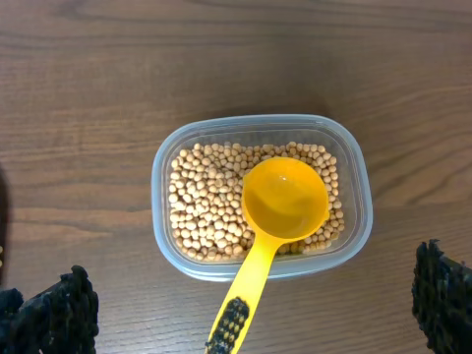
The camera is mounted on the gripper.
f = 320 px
how far left or right do the fingers have to go to be in line with the yellow scoop Answer: Right 31 mm.
How much more forward travel do the fingers need to be level with the container at 277,129? Answer: 177 mm.
Should you shift left or right to be lined up with the container at 277,129? Answer: Right.
how far do the fingers have to go forward to get to the yellow scoop Answer: 148 mm.
